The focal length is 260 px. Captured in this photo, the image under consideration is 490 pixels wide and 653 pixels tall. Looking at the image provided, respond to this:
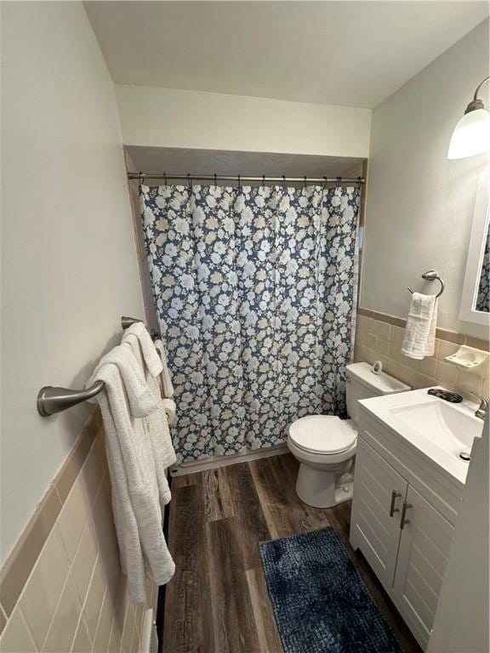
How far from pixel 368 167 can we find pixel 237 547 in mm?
2436

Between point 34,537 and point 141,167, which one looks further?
point 141,167

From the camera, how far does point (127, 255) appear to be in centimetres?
129

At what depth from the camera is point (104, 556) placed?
673 mm

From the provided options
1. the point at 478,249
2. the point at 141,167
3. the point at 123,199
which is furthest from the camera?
the point at 141,167

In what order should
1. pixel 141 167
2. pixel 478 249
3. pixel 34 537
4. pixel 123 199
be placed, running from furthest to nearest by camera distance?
1. pixel 141 167
2. pixel 123 199
3. pixel 478 249
4. pixel 34 537

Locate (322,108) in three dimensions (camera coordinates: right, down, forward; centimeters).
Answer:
(46, -130, 153)

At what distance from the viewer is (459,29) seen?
104cm

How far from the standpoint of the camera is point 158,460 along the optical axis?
0.89m

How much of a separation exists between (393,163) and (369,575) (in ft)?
7.18

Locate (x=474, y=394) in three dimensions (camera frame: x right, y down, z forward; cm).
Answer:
(102, 30, 114)

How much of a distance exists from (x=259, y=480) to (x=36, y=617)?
1.66 metres

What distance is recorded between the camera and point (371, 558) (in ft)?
4.02

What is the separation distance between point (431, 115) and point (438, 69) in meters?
0.17

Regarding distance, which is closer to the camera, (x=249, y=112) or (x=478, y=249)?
(x=478, y=249)

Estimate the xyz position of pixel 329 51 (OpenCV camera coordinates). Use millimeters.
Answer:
(369, -1200, 1122)

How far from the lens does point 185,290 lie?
64.6 inches

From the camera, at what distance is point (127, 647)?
775mm

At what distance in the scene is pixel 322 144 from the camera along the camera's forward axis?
61.7 inches

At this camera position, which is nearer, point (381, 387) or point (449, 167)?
point (449, 167)

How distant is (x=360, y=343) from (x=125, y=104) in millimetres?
2014

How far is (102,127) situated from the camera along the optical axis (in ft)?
3.37

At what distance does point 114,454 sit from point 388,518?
116cm
